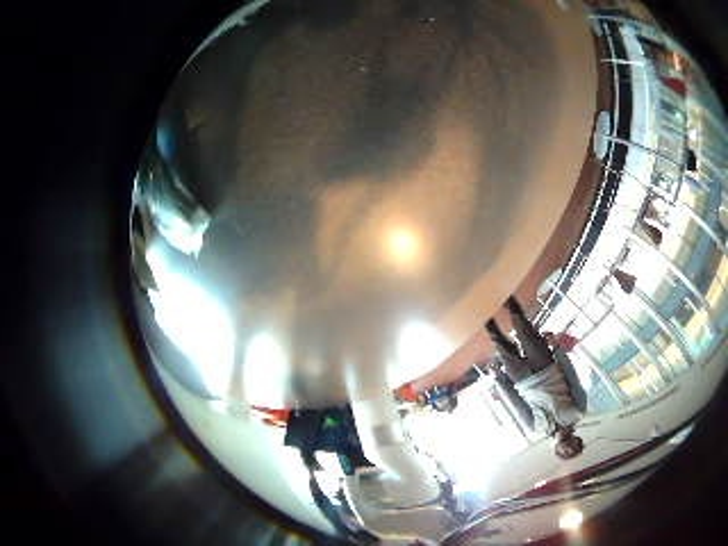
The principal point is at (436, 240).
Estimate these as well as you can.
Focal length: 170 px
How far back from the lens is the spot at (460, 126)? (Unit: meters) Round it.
About 0.06 meters

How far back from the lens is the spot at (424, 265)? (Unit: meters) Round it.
About 0.08 meters

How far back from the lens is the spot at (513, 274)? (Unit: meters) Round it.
About 0.13 meters

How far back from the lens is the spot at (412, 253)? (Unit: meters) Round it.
About 0.08 meters

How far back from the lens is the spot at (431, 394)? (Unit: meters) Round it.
About 2.62 meters

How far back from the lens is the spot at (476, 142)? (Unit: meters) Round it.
About 0.06 meters

